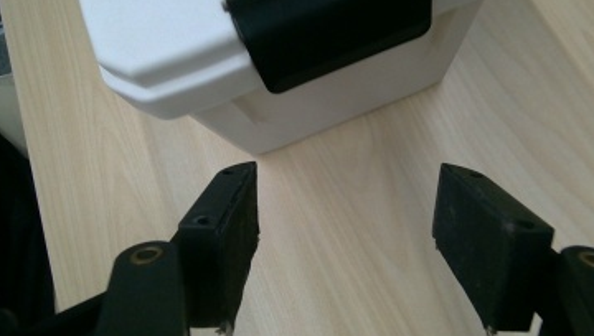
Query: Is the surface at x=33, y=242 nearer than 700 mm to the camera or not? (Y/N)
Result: Y
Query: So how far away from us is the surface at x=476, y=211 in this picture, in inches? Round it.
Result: 3 in
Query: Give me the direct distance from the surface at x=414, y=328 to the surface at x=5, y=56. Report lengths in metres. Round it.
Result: 1.43 m
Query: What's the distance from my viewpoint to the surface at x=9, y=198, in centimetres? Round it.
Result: 36 cm
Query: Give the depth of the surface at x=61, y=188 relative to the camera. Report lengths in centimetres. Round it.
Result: 29 cm
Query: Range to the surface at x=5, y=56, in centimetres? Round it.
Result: 115 cm
